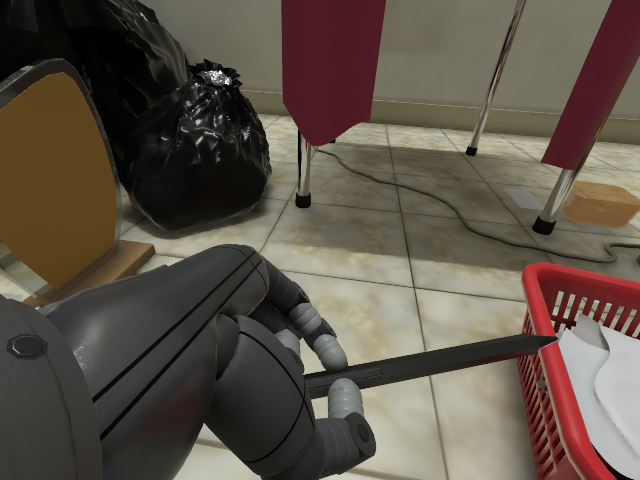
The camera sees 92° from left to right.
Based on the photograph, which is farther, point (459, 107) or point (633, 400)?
point (459, 107)

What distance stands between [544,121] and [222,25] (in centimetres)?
117.3

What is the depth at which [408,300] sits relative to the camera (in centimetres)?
34.9

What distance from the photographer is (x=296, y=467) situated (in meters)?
0.078

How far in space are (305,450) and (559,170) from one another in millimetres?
962

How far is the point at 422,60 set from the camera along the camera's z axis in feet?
3.435

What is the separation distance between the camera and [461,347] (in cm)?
14.5

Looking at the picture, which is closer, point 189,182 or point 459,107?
point 189,182

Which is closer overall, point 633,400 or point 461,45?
point 633,400

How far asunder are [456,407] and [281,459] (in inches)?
8.78

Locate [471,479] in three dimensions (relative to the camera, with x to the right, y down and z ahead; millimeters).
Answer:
(100, 159, 205)

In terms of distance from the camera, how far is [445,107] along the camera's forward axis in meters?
1.104

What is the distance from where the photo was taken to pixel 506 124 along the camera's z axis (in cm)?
110.4

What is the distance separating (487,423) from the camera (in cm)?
23.7

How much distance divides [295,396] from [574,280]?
0.958 ft

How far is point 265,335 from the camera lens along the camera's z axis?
0.079 metres

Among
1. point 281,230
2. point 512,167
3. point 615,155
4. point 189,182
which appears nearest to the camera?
point 189,182

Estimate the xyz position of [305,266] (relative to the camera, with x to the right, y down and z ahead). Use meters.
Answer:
(-0.018, 0.034, 0.393)

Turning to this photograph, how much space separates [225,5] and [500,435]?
1.323 meters

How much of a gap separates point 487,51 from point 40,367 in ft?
4.248

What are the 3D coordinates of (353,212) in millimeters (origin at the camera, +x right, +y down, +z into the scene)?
(57, -47, 528)

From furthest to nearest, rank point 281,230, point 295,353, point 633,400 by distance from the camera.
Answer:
1. point 281,230
2. point 633,400
3. point 295,353

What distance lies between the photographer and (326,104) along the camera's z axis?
42.9 centimetres
